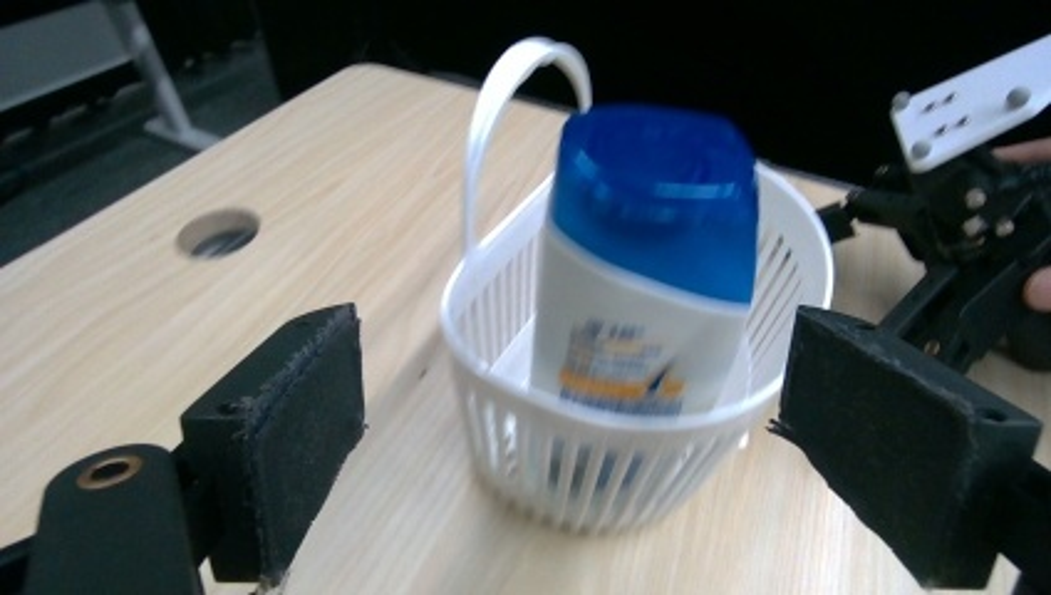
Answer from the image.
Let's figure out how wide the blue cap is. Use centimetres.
4.5
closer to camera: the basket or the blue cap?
blue cap
